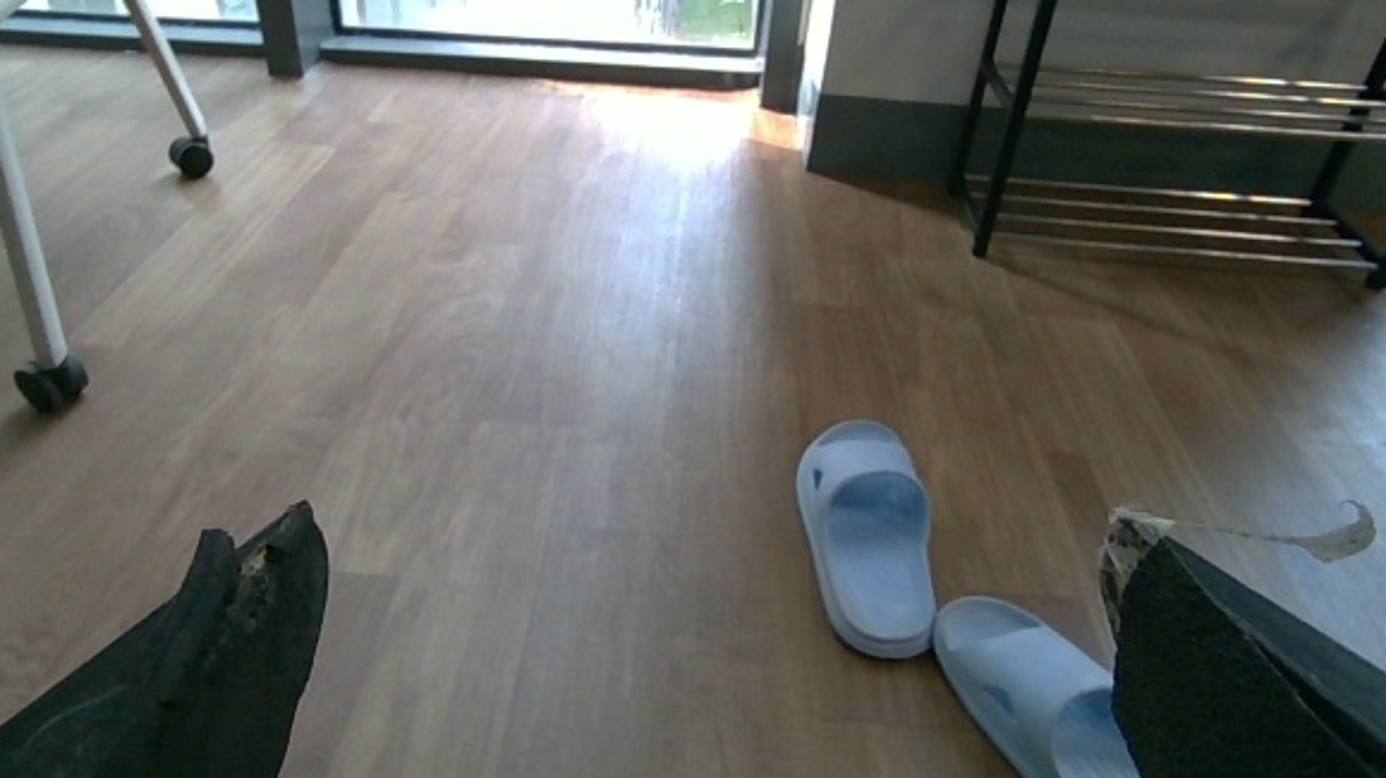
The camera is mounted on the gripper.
1. If the pale blue slide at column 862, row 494 were mistakenly moved to exactly where the black caster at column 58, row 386 is, would it shift to the left or right?
A) left
B) right
A) left
2. With pixel x growing to the right, is the x of the pale blue slide minus the x of the black caster negative or positive?
A) positive
B) negative
A) positive
